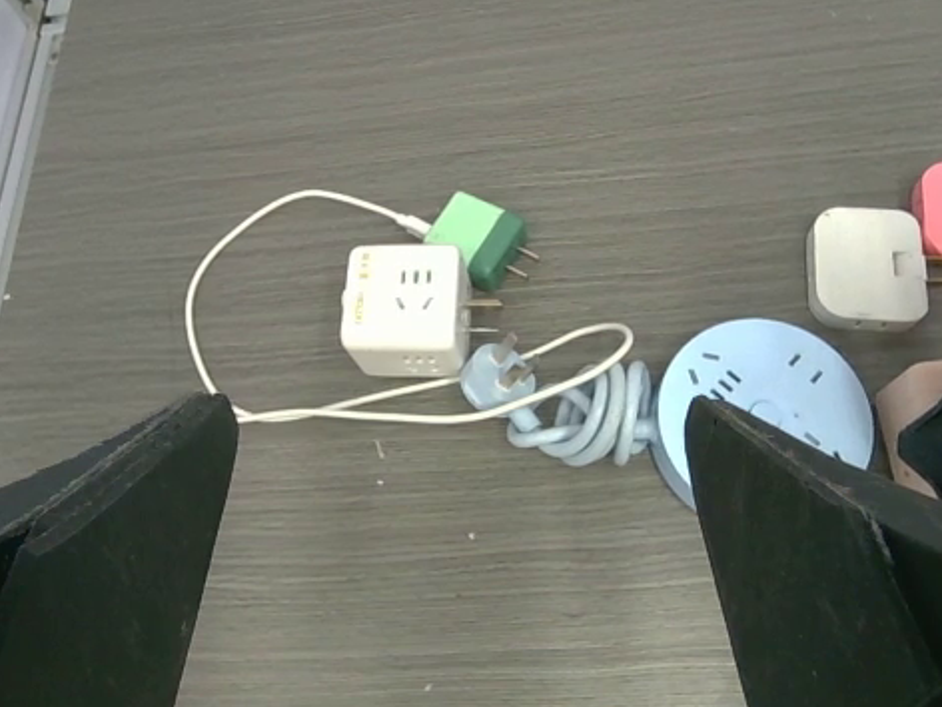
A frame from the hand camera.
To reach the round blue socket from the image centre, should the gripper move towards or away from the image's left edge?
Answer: away from
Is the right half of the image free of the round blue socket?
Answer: no
